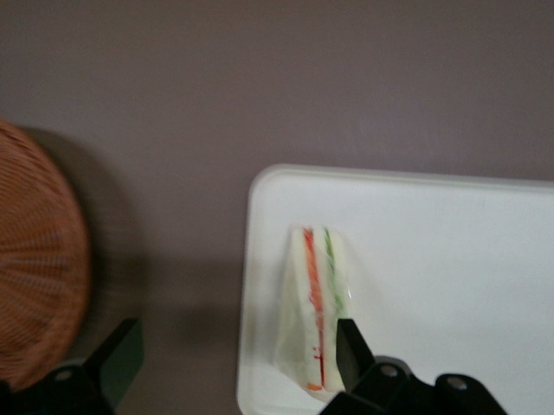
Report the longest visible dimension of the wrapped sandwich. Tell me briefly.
It comes to about 0.150 m.
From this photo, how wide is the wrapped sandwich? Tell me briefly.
I'd estimate 0.070 m.
